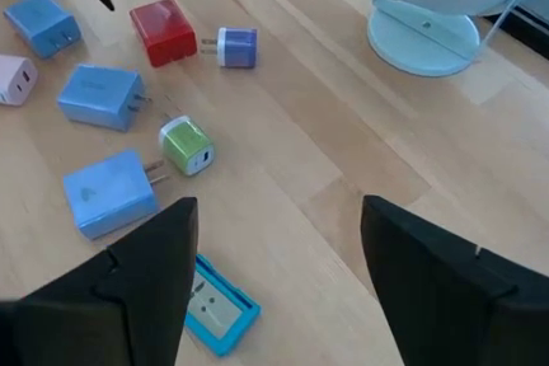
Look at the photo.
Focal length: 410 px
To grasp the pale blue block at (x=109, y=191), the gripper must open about 2.2 inches.
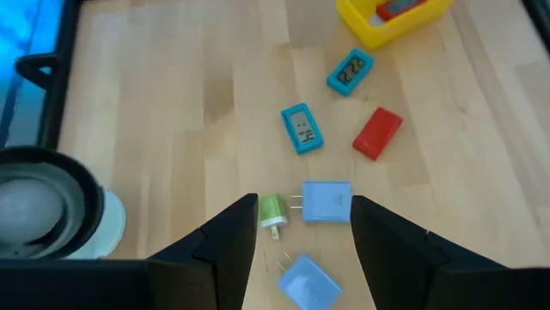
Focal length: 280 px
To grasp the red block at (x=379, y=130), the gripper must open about 1.3 inches.
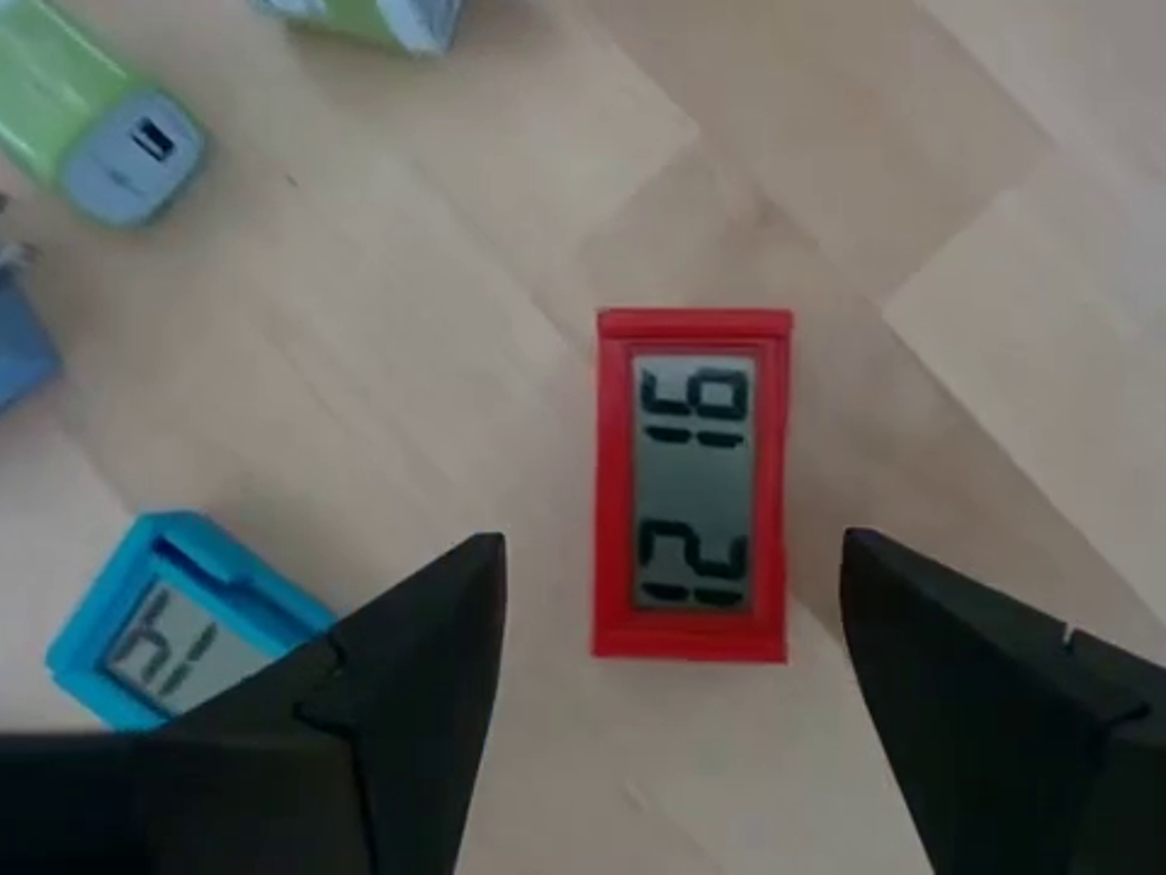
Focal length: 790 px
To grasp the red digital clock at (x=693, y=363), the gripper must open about 1.3 inches.
